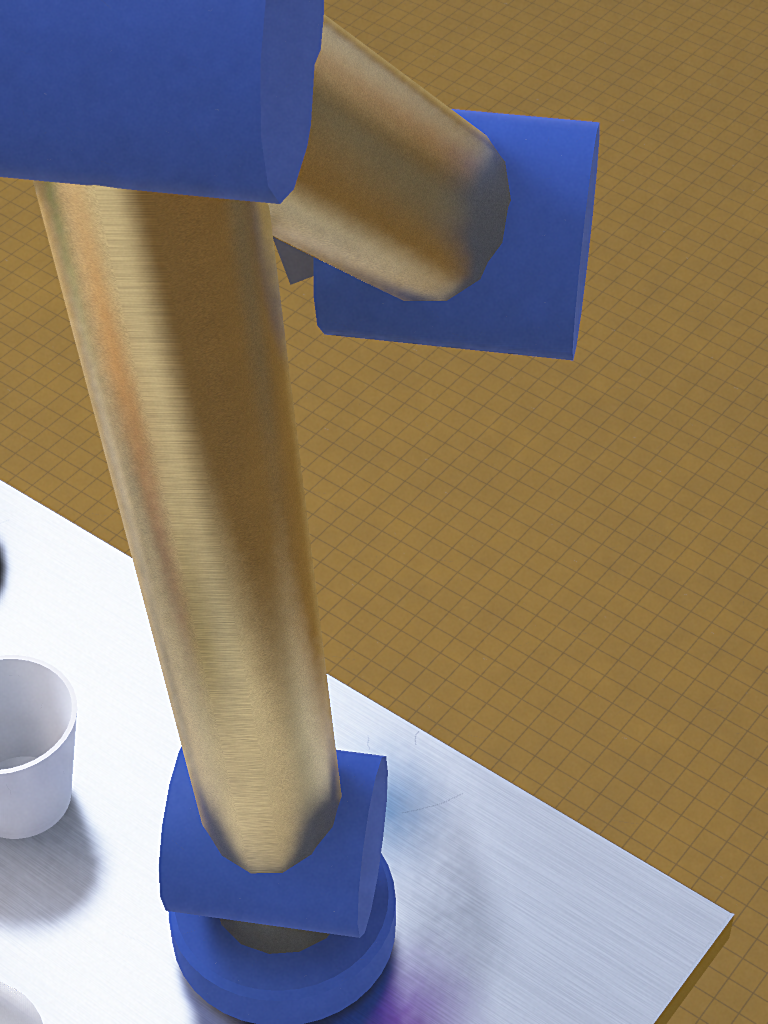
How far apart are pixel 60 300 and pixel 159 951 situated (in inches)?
70.43

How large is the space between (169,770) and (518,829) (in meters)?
0.218

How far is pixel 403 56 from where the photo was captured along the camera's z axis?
3.243 meters

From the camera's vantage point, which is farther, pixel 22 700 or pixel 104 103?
pixel 22 700

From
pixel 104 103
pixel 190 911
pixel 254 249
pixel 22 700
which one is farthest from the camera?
pixel 22 700

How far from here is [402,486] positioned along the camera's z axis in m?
2.579

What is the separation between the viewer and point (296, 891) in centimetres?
105.6

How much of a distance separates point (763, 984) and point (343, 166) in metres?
1.577

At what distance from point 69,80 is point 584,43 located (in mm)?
2797

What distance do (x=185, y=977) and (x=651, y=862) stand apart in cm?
112.2

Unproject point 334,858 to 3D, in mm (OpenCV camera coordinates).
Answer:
(-26, 179, 1049)

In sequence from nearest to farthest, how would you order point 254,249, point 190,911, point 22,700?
point 254,249
point 190,911
point 22,700

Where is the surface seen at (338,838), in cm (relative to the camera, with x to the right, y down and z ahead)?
(-2.4, 16.9, 105.0)

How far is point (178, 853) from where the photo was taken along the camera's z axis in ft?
3.477

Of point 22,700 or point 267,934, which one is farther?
point 22,700

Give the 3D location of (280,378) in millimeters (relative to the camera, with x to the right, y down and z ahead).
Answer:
(-38, -49, 743)

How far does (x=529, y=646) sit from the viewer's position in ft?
7.859

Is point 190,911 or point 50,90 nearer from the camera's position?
point 50,90

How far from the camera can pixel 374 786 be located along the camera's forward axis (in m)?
1.068

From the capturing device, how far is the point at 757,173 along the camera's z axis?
302.5 cm

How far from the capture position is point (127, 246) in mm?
642

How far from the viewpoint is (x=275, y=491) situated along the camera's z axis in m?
0.783

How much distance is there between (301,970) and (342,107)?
1.937ft
